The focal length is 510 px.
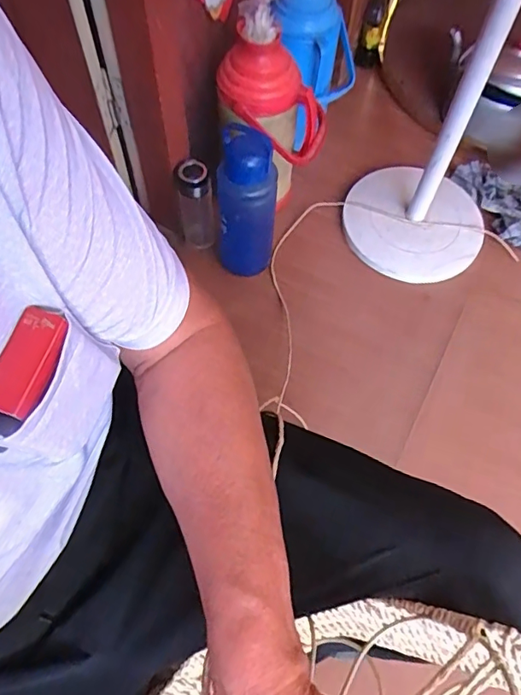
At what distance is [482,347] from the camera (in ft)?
3.263

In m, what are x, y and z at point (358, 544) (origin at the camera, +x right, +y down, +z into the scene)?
(0.073, 0.147, 0.381)

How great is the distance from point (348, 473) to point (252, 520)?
0.141 metres

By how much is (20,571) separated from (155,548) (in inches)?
4.11

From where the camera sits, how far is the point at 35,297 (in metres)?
0.265

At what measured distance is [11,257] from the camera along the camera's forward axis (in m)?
0.239

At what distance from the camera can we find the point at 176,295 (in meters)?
0.333

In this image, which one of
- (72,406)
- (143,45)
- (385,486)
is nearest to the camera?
(72,406)

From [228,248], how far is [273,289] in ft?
0.444

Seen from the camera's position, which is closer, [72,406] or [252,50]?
[72,406]

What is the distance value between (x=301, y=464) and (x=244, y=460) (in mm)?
114

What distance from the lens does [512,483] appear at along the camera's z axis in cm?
89.2

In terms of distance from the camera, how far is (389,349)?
39.56 inches

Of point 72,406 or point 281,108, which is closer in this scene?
point 72,406

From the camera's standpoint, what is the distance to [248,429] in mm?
336

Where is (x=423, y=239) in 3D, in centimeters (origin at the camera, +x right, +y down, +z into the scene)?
(33.8, -22.4, 105.7)

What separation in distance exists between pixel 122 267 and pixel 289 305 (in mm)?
762

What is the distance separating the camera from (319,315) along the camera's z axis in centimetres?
102.6

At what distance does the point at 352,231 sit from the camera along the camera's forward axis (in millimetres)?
1068

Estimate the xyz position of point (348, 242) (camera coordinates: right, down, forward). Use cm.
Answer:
(18.6, -22.1, 107.3)

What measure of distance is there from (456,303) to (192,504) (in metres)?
0.861

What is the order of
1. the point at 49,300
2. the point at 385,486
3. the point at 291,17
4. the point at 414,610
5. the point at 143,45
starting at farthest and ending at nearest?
1. the point at 291,17
2. the point at 143,45
3. the point at 385,486
4. the point at 414,610
5. the point at 49,300

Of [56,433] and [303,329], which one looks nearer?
[56,433]
